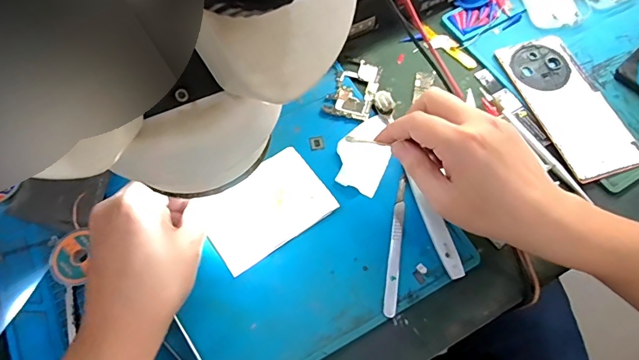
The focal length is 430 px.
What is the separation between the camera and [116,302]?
0.257 meters

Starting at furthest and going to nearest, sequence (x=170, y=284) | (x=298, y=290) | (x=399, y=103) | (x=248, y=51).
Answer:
(x=399, y=103)
(x=298, y=290)
(x=170, y=284)
(x=248, y=51)

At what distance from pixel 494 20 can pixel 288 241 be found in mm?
329

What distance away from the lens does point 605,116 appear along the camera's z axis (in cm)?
41.0

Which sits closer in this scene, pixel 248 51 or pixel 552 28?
pixel 248 51

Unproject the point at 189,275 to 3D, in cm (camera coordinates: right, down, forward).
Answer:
(-8.5, 6.2, 27.9)

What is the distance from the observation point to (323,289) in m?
0.341

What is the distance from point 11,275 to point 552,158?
18.46 inches

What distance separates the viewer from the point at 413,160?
326 millimetres

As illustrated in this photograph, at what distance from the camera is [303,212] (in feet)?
1.198

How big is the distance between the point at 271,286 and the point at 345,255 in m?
0.065

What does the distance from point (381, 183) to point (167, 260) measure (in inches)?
7.69

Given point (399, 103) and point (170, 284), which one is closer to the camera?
point (170, 284)

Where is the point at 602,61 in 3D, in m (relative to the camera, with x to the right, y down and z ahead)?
(0.294, -0.123, 0.445)

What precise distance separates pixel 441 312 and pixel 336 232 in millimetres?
104

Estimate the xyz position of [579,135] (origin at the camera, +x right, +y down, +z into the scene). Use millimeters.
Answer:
(242, -41, 398)

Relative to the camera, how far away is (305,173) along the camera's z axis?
0.381 metres

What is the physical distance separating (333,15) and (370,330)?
0.258 metres

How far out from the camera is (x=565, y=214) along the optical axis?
0.948 feet

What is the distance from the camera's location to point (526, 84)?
429 mm

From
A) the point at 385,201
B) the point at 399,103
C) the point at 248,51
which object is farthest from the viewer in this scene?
the point at 399,103

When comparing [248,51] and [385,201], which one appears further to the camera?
[385,201]

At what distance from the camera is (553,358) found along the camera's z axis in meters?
0.534
